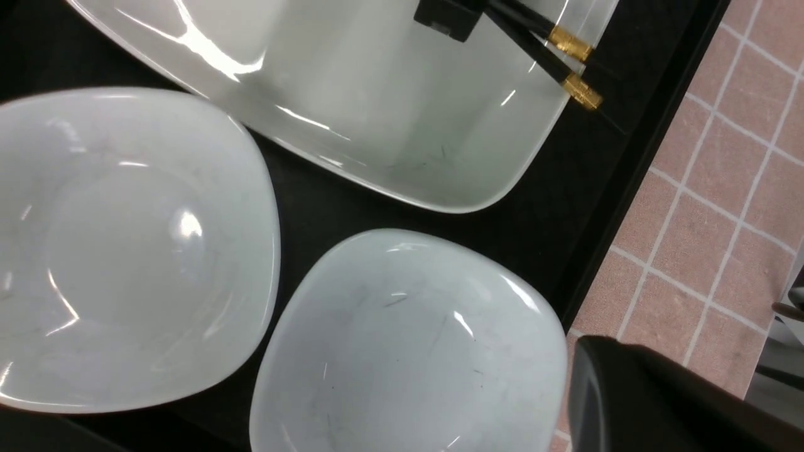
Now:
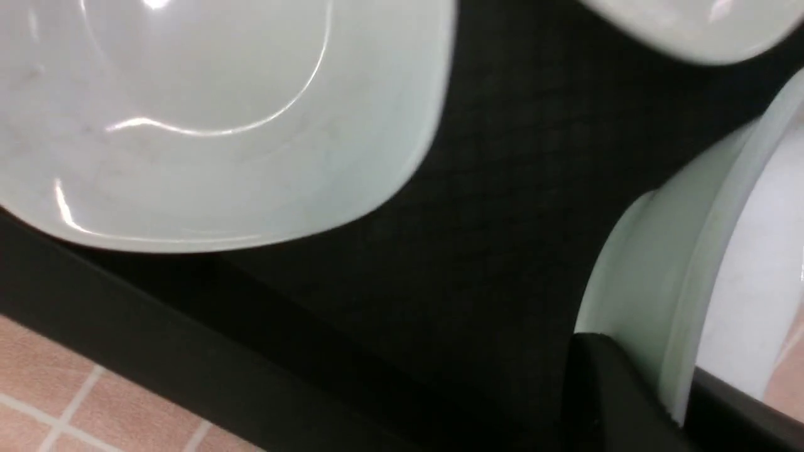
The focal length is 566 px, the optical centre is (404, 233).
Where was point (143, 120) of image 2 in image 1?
[76, 316]
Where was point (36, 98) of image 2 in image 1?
[2, 311]
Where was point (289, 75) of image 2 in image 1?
[178, 269]
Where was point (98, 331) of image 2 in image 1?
out of view
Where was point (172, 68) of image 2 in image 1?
[96, 277]
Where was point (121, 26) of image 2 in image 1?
[60, 256]
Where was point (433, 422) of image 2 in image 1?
out of view
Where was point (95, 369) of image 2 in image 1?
out of view
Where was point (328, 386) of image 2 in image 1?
out of view
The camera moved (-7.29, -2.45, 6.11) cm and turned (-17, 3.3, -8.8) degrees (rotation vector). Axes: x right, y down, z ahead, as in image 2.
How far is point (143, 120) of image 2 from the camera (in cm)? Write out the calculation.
Match in image 1: (76, 316)
Lens distortion: small
With the camera's turn undone = (76, 316) rotated by (17, -3.3, 8.8) degrees = (30, 91)
Shift in x = 30 - 143 = -113 px
Pixels from centre = 30 - 404 = -374 px
Depth = (focal length * move right - pixels from centre * move ahead) / shift = (566 * (-7.29) - (-374) * 6.11) / (-113) = (-4126.14 - (-2285.14)) / (-113) = -1841 / (-113) = 16.3 cm
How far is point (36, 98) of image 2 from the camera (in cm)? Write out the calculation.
Match in image 1: (2, 311)
Lens distortion: small
With the camera's turn undone = (2, 311) rotated by (17, -3.3, 8.8) degrees = (-53, 72)
Shift in x = -53 - 36 = -89 px
Pixels from centre = -53 - 404 = -457 px
Depth = (focal length * move right - pixels from centre * move ahead) / shift = (566 * (-7.29) - (-457) * 6.11) / (-89) = (-4126.14 - (-2792.27)) / (-89) = -1333.87 / (-89) = 15.0 cm
